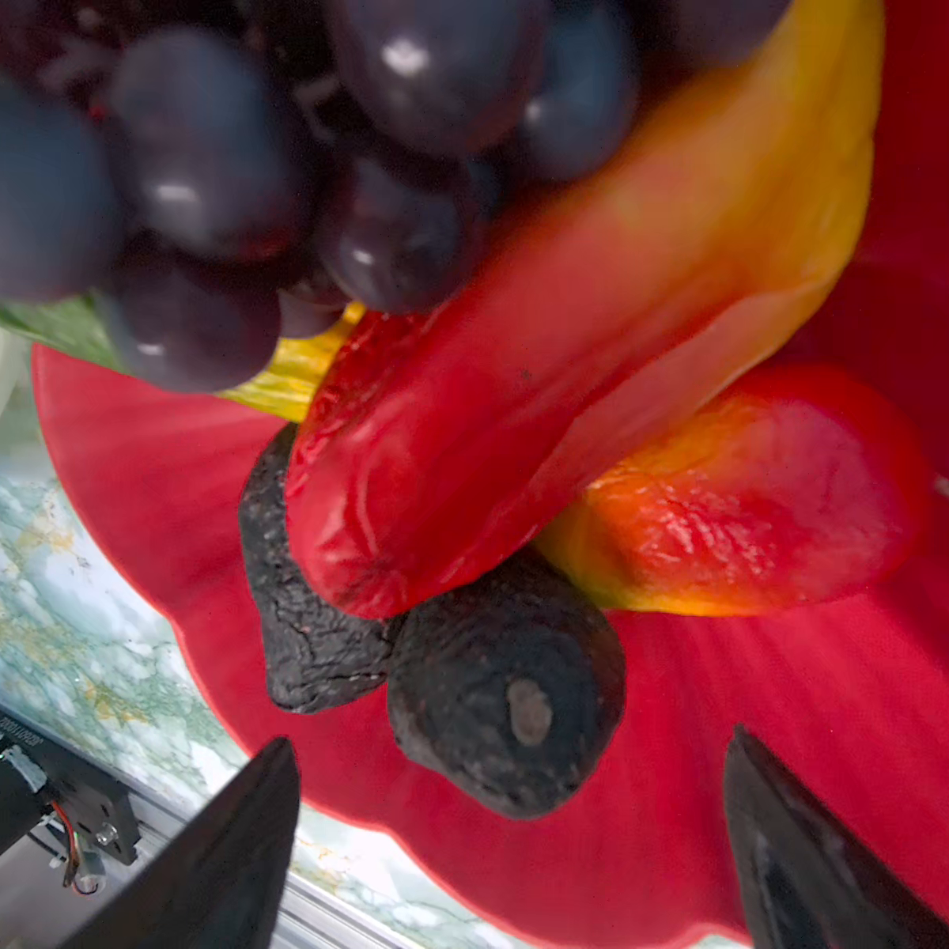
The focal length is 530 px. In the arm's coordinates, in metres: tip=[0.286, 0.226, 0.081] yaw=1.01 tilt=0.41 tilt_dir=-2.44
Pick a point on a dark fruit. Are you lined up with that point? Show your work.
Dark fruit: pixel (497, 656)
Spot straight below the gripper: (502, 762)
Offset right in the image ≈ -0.001 m
Offset up in the image ≈ 0.021 m
Image right, in the arm's axes = (cos(yaw), sin(yaw)) = (cos(1.01), sin(1.01)) = (0.532, 0.847)
Image up, in the arm's axes = (-sin(yaw), cos(yaw)) = (-0.847, 0.532)
Move = offset right × image right + offset up × image up = -0.001 × (0.532, 0.847) + 0.021 × (-0.847, 0.532) = (-0.018, 0.010) m
Target = tip + move = (0.286, 0.226) + (-0.018, 0.010) = (0.268, 0.236) m
Length of the move = √((-0.018)² + 0.010²) = 0.021 m
Lined up (within 0.02 m)? 0.021 ≥ 0.02, so no
